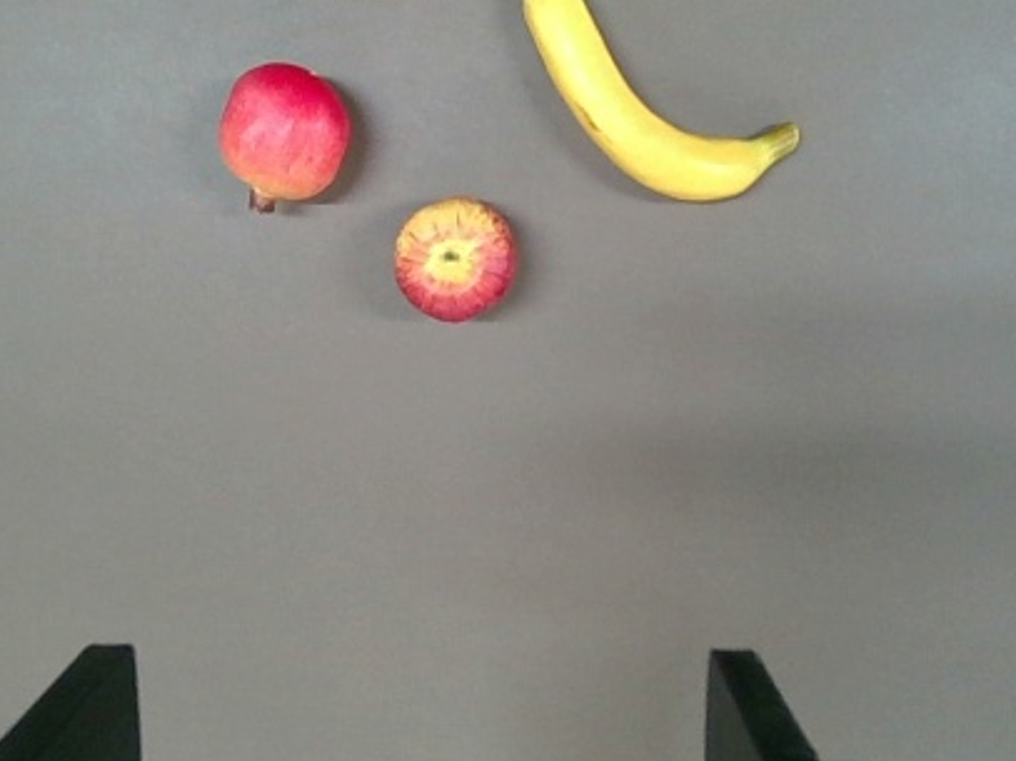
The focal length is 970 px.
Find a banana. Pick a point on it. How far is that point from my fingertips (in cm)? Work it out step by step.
Where the fingertips would meet: at (421, 700), depth ≈ 16.4 cm
Banana: at (635, 113), depth ≈ 56.8 cm
Forward = object depth - fingertip depth = 56.8 - 16.4 = 40.4 cm
Right of the fingertips ≈ 10.0 cm
Down from the fingertips ≈ -19.2 cm
Total distance = sqrt(forward^2 + right^2 + down^2) = sqrt(40.4^2 + 10.0^2 + (-19.2)^2) = 45.8 cm
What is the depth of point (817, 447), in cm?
62.6
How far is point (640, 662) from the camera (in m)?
0.658
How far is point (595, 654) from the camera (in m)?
0.659
